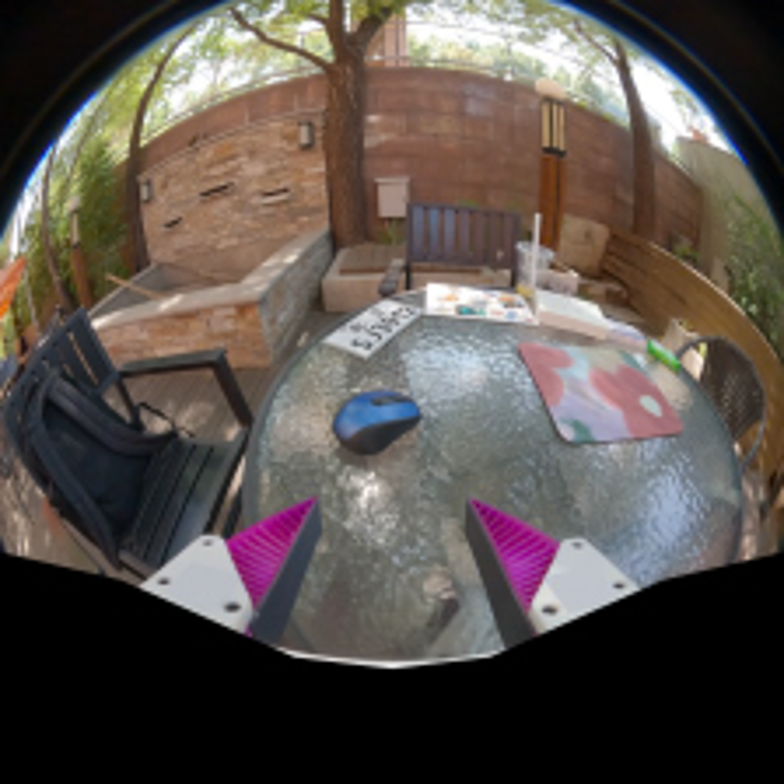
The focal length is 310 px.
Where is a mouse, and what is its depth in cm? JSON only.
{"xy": [369, 421], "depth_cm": 28.7}
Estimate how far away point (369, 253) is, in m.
2.495
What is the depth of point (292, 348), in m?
1.848
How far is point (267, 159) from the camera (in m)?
2.235
